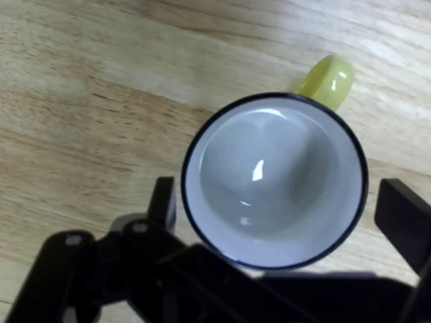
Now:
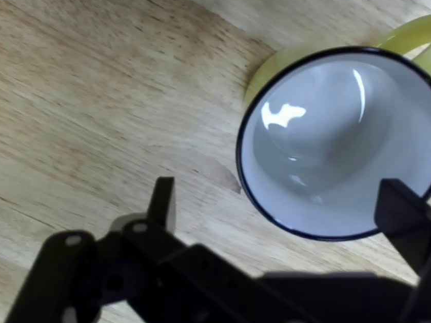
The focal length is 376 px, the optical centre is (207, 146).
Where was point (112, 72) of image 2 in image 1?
[84, 162]
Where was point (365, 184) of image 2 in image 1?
[318, 212]
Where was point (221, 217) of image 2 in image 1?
hidden
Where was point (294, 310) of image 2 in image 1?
on the gripper
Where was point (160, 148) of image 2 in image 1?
hidden
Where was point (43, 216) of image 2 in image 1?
hidden
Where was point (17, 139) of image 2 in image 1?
[12, 241]
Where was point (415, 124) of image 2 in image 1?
[335, 148]
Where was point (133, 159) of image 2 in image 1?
hidden
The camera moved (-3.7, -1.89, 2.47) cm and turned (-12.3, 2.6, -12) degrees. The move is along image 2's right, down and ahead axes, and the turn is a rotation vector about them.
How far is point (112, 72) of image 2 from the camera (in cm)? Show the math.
Same point in image 1: (84, 162)
Lens distortion: small
Without the rotation = (84, 162) rotated by (12.3, -2.6, 12) degrees = (70, 52)
Shift in x = 70 − 112 = -42 px
Pixels from centre = 70 − 207 = -137 px
Depth = (focal length × move right − pixels from centre × move ahead) / shift = (376 × (-3.7) − (-137) × 2.47) / (-42) = (-1391.2 − (-338.39)) / (-42) = -1052.81 / (-42) = 25.1 cm
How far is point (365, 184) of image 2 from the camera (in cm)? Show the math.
Same point in image 1: (318, 212)
Lens distortion: small
Without the rotation = (318, 212) rotated by (12.3, -2.6, 12) degrees = (290, 150)
Shift in x = 290 − 365 = -75 px
Pixels from centre = 290 − 207 = 83 px
Depth = (focal length × move right − pixels from centre × move ahead) / shift = (376 × (-3.7) − 83 × 2.47) / (-75) = (-1391.2 − 205.01) / (-75) = -1596.21 / (-75) = 21.3 cm
